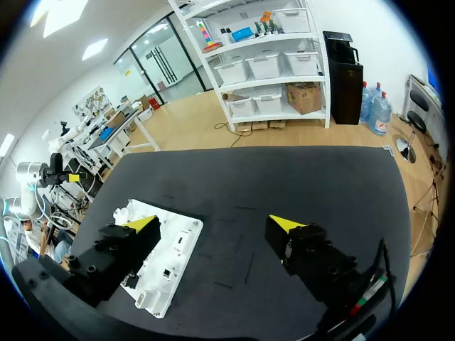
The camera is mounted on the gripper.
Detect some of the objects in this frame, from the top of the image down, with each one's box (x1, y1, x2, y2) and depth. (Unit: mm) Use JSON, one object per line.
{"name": "white storage bin", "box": [245, 50, 281, 80], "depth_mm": 1036}
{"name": "white storage bin", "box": [284, 50, 318, 76], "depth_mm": 878}
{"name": "white storage bin", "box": [214, 56, 248, 85], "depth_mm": 1206}
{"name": "white metal shelf", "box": [219, 69, 326, 92], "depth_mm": 1050}
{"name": "cardboard box", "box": [287, 82, 321, 114], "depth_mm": 1114}
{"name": "white storage bin", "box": [252, 85, 282, 114], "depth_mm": 1314}
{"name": "white storage bin", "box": [226, 89, 257, 117], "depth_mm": 1486}
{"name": "cardboard box", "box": [136, 95, 150, 111], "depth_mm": 3267}
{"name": "white metal shelf", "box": [232, 102, 326, 124], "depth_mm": 1338}
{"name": "cardboard box", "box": [107, 112, 126, 129], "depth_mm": 1581}
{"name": "cardboard box", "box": [269, 120, 286, 129], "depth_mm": 1432}
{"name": "cardboard box", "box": [252, 121, 268, 130], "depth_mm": 1534}
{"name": "white plastic panel", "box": [114, 200, 203, 318], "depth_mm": 239}

